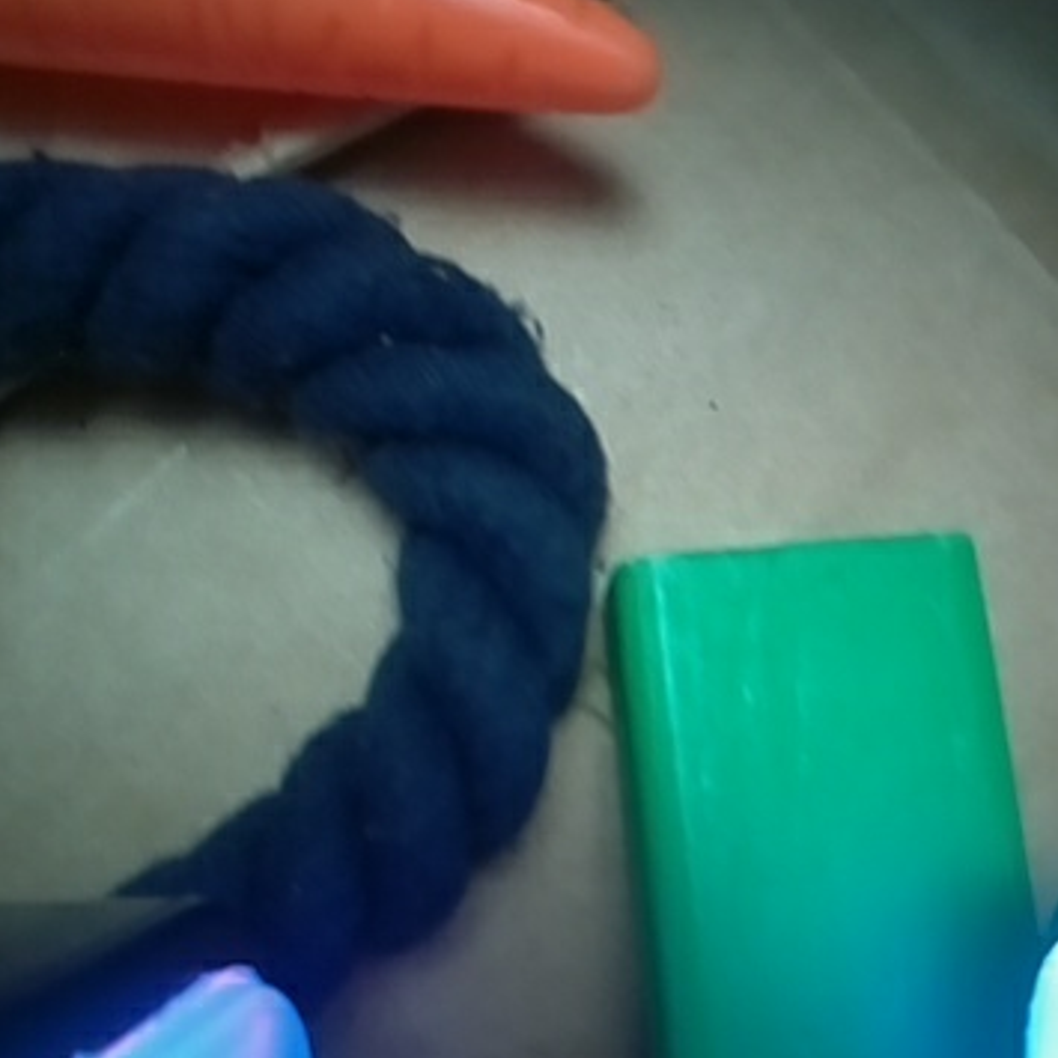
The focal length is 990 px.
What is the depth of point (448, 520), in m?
0.08
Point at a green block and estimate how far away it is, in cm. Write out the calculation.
Location: (818, 773)
Edge pixels: (654, 957), (1033, 913)
Apparent size = √((1033 − 654)² + (957 − 913)²) = 382 px
Physical size ≈ 3.1 cm
Depth = focal length × physical size / apparent size = 990 × 3.1 / 382 = 8.0 cm
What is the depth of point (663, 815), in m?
0.08
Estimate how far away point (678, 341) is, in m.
0.09
